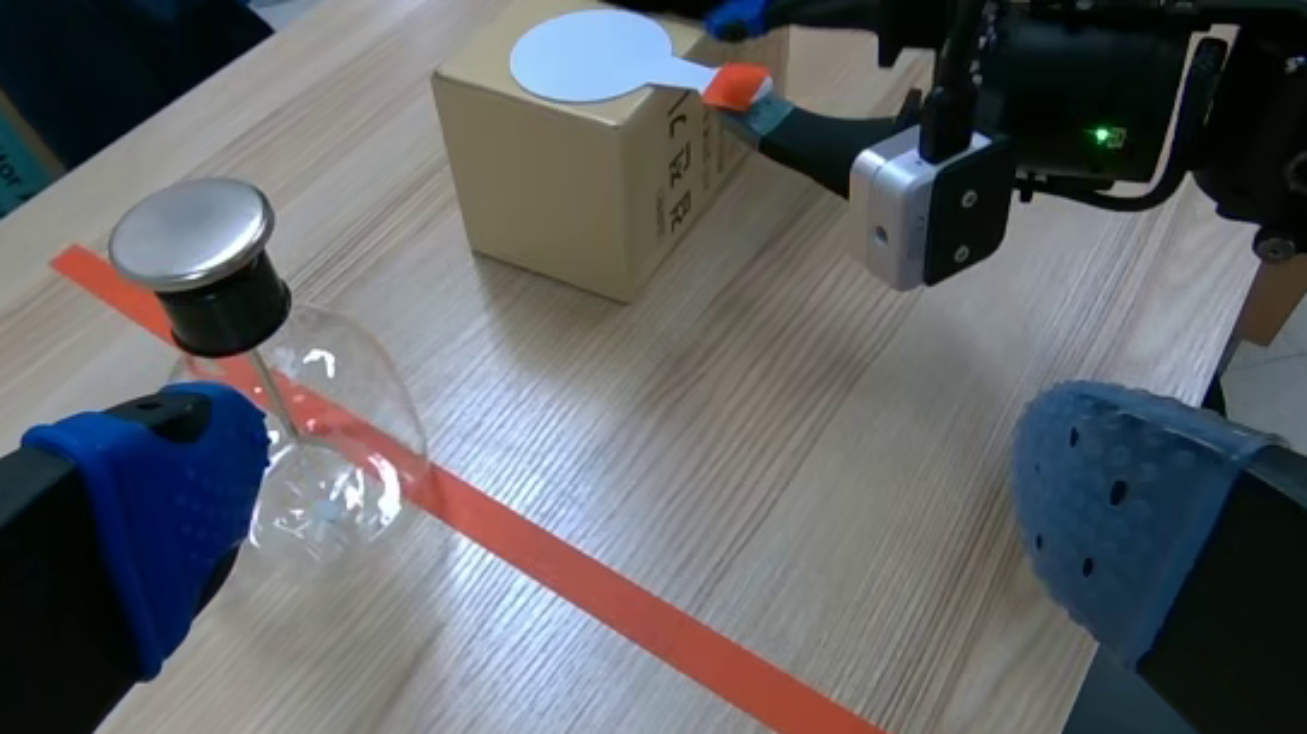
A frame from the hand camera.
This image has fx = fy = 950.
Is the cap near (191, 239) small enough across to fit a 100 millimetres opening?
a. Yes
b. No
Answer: a.
